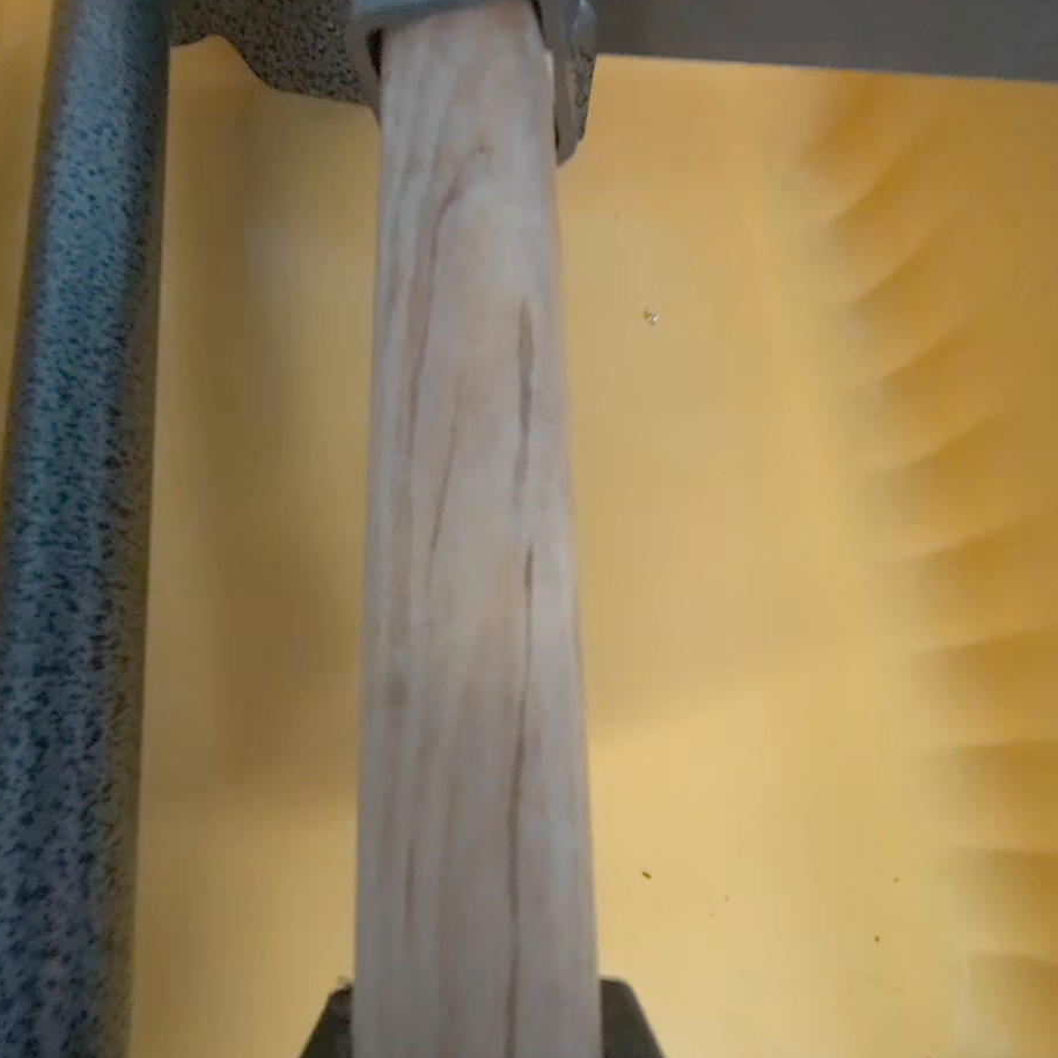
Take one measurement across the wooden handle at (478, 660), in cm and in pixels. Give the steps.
Physical span ≈ 2.3 cm
Edge pixels: (362, 660), (579, 660)
Apparent span = 579 − 362 = 217 px
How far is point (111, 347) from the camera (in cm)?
12.5
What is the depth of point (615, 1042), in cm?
8.3
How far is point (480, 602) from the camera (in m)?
0.081
